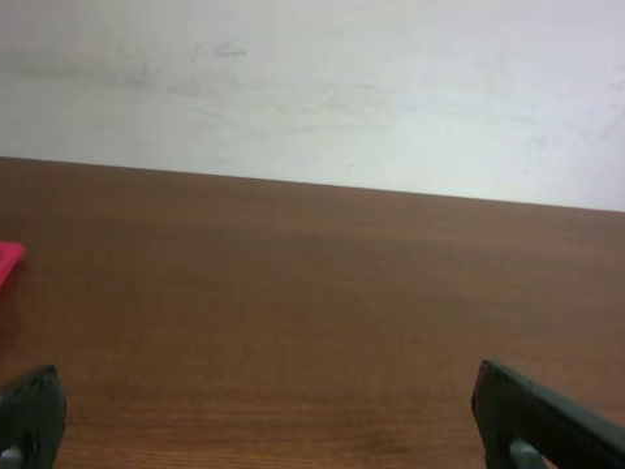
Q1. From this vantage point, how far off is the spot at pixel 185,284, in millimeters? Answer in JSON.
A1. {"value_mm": 388}

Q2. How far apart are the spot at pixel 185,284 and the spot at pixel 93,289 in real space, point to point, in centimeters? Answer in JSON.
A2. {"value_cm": 8.1}

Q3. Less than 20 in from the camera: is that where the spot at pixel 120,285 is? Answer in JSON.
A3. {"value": true}

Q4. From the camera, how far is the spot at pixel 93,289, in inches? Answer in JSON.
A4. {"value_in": 14.1}

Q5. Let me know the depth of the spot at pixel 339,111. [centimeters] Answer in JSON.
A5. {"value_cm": 59.5}

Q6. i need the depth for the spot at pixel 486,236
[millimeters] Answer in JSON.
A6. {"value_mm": 575}

